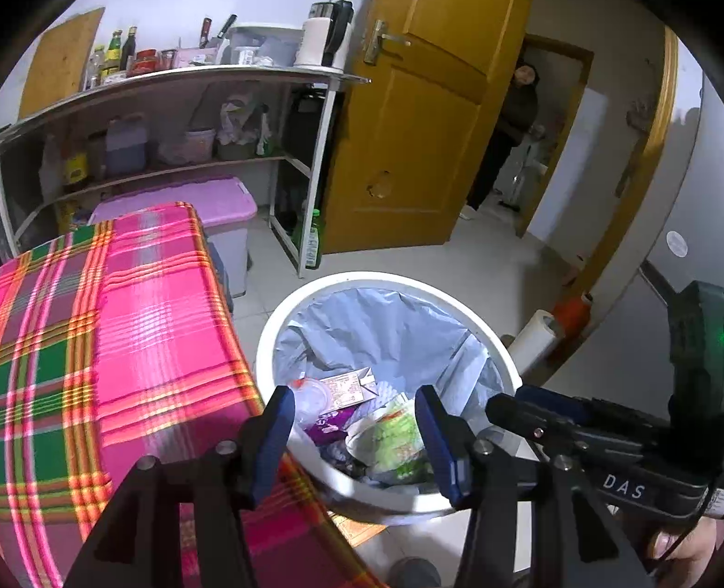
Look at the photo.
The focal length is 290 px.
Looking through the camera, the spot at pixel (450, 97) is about 95.1 centimeters away.
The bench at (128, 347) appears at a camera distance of 14.3 centimeters.
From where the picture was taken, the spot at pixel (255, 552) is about 8.2 centimeters away.
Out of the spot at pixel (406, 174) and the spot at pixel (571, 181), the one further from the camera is the spot at pixel (571, 181).
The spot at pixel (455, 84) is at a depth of 90.9 centimeters.
